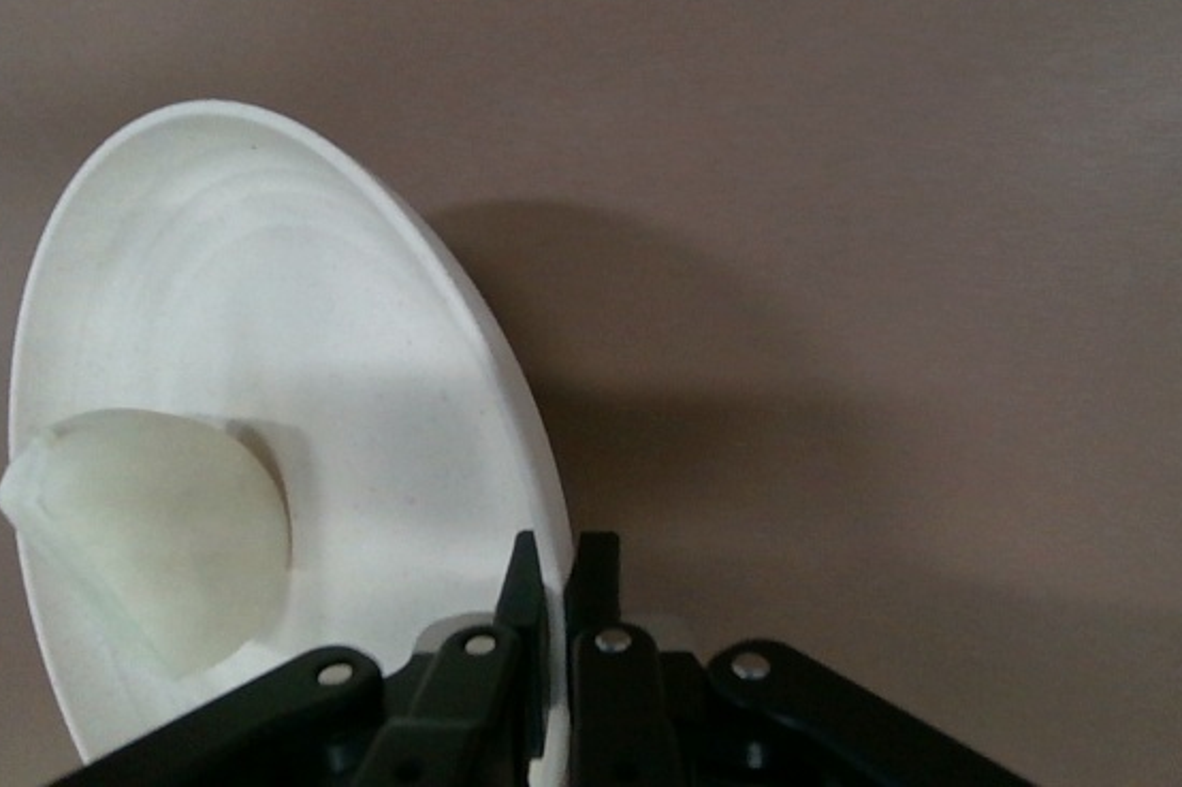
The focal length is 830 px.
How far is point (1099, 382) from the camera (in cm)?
18.1
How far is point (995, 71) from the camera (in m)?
0.19
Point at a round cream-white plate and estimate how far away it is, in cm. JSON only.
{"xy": [278, 278], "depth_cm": 20.3}
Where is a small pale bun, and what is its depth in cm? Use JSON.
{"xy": [150, 534], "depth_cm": 18.6}
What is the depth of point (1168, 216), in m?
0.18
